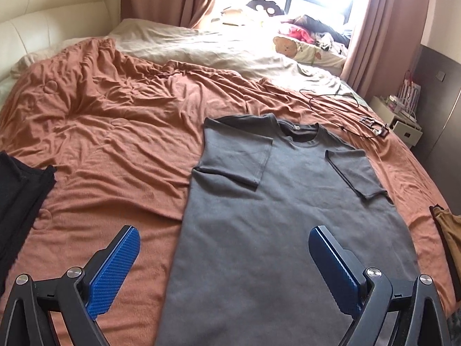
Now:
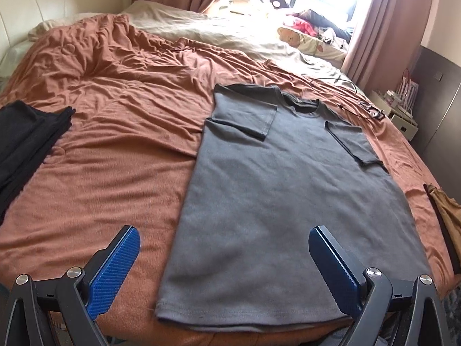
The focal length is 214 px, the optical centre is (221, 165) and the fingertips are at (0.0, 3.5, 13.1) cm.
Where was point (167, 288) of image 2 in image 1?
out of view
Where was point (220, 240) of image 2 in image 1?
[205, 318]
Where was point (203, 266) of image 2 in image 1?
[189, 343]
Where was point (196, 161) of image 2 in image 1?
[181, 227]
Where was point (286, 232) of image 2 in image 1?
[275, 301]
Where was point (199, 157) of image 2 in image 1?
[184, 223]
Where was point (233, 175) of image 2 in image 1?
[220, 241]
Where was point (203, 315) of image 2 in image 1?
out of view
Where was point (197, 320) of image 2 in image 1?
out of view
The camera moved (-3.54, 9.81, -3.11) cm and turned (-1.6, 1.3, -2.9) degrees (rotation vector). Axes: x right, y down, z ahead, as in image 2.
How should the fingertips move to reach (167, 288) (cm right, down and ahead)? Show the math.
Match in image 1: out of view, so can't triangulate
Depth by eye ≈ 20.4 cm
Right of the camera ≈ -6.1 cm
Down from the camera ≈ 13.6 cm
Offset = (right, down, depth) - fingertips = (-6.1, 13.6, 20.4) - (0.0, 3.5, 13.1) = (-6.1, 10.1, 7.3) cm
Between the fingers? no
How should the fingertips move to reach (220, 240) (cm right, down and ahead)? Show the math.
Match in image 1: (205, 318)
Lens distortion: too large to triangulate
Depth by eye ≈ 26.9 cm
Right of the camera ≈ -0.2 cm
Down from the camera ≈ 9.9 cm
Offset = (right, down, depth) - fingertips = (-0.2, 9.9, 26.9) - (0.0, 3.5, 13.1) = (-0.2, 6.4, 13.8) cm
Between the fingers? no
